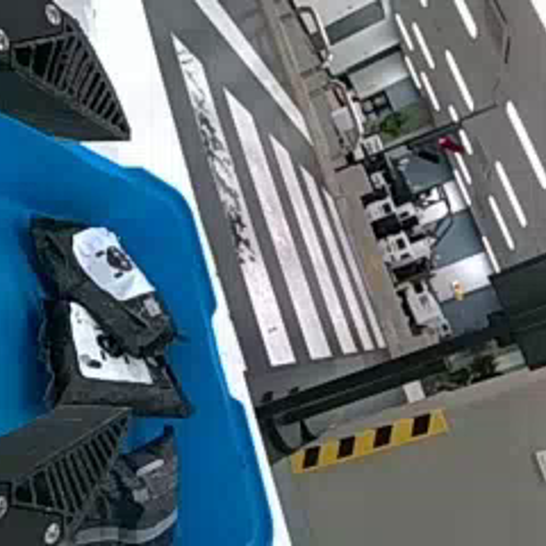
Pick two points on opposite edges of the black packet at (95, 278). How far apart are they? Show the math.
Actual size: about 12.4 cm
Opposite edges: (51, 219), (150, 353)
Size in pixels = sqrt((150 - 51)^2 + (353 - 219)^2) = 167 px
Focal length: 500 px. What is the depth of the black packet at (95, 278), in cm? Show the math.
Depth = focal length * actual size / size in pixels = 500 * 12.4 / 167 = 37.1 cm
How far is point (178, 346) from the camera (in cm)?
43.3
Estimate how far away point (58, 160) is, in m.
0.350
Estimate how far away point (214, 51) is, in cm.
407.3
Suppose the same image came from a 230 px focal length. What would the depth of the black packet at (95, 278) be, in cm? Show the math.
Depth = focal length * actual size / size in pixels = 230 * 12.4 / 167 = 17.1 cm
